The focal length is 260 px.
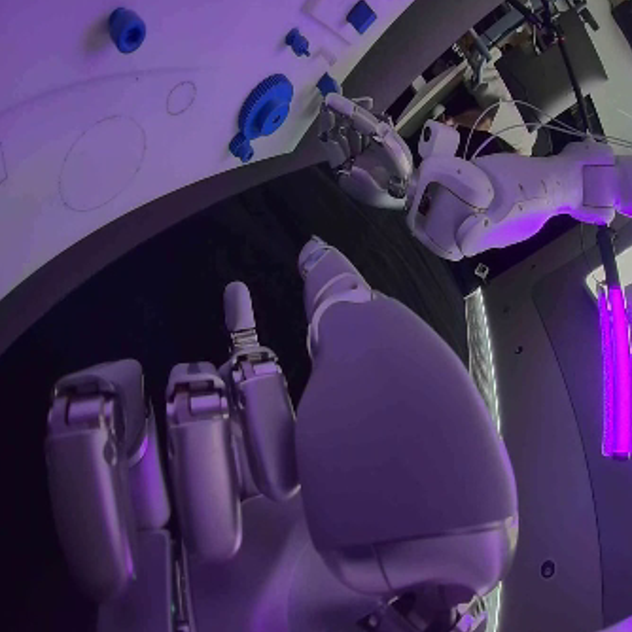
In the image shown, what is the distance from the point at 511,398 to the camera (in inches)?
56.75

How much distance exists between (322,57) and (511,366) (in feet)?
6.910

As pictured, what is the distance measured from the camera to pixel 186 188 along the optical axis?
24.9 cm

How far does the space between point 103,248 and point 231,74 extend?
6.81 inches

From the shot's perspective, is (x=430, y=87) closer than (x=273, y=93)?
No

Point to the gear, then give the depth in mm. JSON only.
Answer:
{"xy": [262, 110], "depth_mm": 209}

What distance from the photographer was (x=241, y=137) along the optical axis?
23.2 centimetres

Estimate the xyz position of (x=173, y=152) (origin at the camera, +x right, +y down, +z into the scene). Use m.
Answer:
(-0.116, -0.110, 0.175)

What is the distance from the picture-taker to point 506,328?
187.9cm

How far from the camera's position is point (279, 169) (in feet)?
1.414

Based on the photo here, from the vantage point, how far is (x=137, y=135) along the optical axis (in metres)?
0.130

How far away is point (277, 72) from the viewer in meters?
0.198

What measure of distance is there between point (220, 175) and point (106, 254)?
154 mm

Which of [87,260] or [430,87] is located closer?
[87,260]

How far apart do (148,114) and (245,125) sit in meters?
0.103

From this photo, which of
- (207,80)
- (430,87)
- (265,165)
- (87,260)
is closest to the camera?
(207,80)

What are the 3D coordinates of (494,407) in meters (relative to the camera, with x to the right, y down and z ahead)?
(1.279, 0.501, 1.502)

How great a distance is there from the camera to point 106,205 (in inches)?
5.86
